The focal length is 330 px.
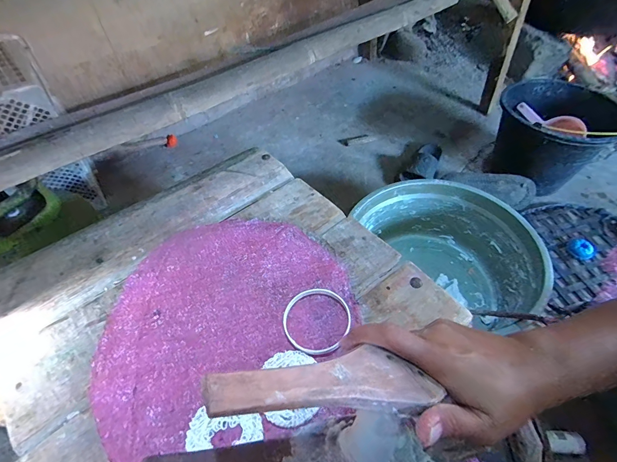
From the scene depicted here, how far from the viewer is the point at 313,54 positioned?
88.5 centimetres

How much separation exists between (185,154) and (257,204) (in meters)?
0.76

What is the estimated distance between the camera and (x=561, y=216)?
963mm

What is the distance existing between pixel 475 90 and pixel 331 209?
1.21m

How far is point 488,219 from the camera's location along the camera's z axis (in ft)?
2.66

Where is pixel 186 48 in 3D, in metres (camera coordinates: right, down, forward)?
(-0.411, -0.619, 1.138)

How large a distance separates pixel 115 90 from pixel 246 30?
502 mm

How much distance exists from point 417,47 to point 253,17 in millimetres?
866

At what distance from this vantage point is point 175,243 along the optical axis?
538 mm

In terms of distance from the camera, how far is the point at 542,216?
96.7 centimetres

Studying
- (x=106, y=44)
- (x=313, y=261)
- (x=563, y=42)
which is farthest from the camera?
(x=563, y=42)

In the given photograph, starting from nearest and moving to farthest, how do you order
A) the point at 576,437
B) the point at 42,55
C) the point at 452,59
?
the point at 576,437
the point at 42,55
the point at 452,59

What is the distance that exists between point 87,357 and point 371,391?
16.02 inches

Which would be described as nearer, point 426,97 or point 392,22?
point 392,22

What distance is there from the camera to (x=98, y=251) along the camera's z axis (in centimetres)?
53.6

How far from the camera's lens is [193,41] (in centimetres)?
114.1

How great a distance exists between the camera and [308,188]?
2.019 feet

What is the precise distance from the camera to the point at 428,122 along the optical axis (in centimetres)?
124.2

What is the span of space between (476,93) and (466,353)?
1459 mm

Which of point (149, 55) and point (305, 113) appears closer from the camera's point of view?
point (149, 55)

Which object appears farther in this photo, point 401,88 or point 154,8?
point 401,88

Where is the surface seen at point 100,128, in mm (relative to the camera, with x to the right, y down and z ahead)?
(-411, -204, 674)

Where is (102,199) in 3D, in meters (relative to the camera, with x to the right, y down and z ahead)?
(-0.623, -0.096, 1.036)
